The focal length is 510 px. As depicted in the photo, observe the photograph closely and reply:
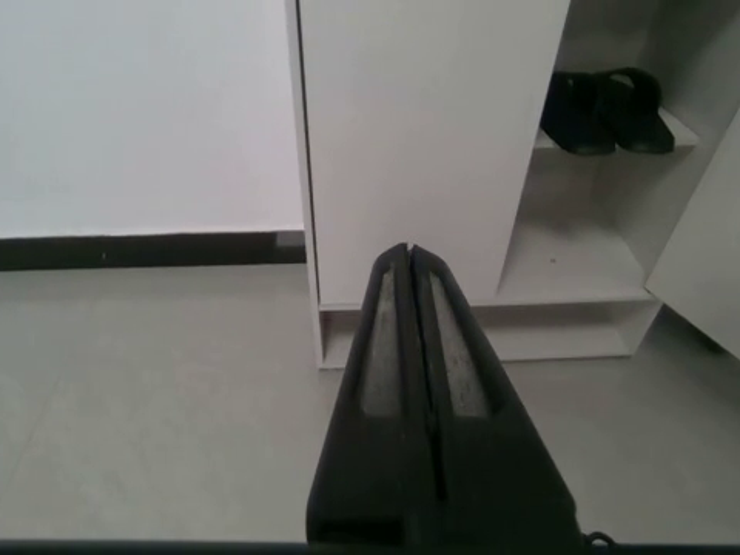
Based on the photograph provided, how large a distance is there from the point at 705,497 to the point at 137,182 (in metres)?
0.94

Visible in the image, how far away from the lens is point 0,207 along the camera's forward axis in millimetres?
832

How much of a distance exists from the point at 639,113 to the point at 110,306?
0.85 m

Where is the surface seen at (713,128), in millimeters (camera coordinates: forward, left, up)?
(598, -408, 177)

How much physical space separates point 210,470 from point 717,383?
76.7 cm

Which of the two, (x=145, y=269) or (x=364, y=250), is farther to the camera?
(x=145, y=269)

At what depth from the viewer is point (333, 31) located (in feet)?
1.45

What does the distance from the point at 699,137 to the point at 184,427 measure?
30.45 inches

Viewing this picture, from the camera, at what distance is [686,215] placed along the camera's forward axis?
62.8 centimetres

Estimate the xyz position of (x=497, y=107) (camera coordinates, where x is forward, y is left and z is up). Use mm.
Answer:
(505, -127, 170)

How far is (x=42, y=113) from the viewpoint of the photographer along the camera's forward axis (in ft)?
2.42

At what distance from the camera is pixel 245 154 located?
2.638ft

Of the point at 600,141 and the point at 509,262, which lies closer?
the point at 600,141

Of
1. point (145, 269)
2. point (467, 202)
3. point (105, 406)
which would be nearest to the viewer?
point (467, 202)

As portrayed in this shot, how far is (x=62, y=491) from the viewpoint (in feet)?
2.10

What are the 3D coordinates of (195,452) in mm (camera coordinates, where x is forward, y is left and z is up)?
(677, 237, -237)

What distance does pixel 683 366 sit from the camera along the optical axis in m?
0.80

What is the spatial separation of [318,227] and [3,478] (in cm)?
53.5

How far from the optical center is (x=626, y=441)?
2.308 ft

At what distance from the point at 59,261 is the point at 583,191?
0.93m

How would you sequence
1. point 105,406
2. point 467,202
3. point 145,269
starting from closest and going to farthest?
point 467,202 < point 105,406 < point 145,269

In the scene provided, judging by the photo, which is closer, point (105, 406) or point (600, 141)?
point (600, 141)

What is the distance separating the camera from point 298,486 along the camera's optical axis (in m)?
0.65
